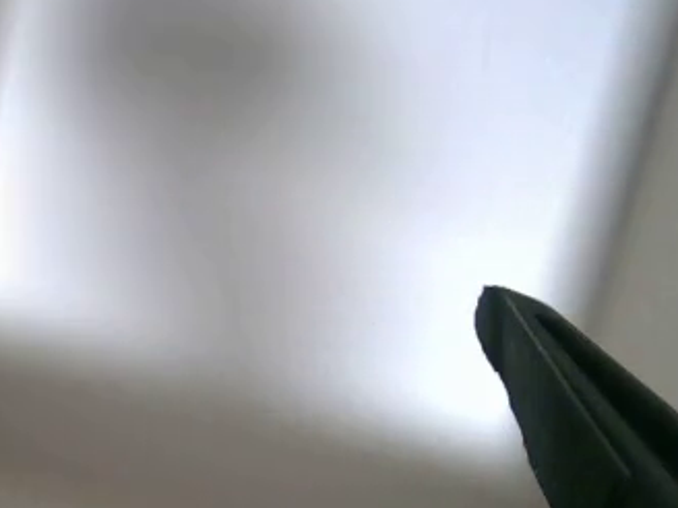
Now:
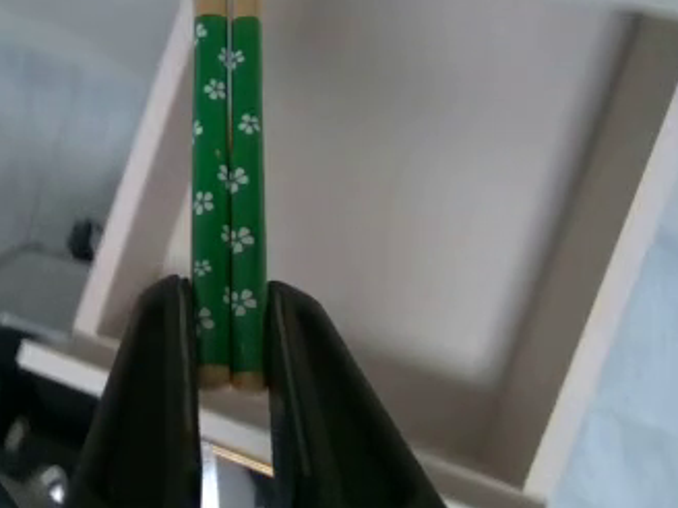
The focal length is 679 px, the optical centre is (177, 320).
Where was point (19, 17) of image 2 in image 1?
out of view
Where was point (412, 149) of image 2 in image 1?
[361, 89]
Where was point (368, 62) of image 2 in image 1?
out of view
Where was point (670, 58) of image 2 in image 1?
out of view
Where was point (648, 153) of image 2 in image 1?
out of view
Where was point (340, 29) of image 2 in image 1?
out of view
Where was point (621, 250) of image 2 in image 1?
out of view
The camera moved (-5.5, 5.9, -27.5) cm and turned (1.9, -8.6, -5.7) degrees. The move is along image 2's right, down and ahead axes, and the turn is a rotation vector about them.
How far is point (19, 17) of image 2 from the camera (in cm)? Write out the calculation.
In image 1: out of view, so can't triangulate
Depth by eye ~ 83.8 cm
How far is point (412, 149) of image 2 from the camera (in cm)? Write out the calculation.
In image 1: (361, 89)
Lens distortion: small
With the camera's turn undone = (361, 89) rotated by (-1.9, 8.6, 5.7) degrees = (496, 127)
Disparity in x = 496 - 412 = 84 px
Pixels from centre = 496 - 177 = 319 px
Depth = (focal length * move right - pixels from centre * move ahead) / disparity = (679 * (-5.5) - 319 * (-27.5)) / 84 = (-3734.5 - (-8772.5)) / 84 = 5038 / 84 = 60.0 cm
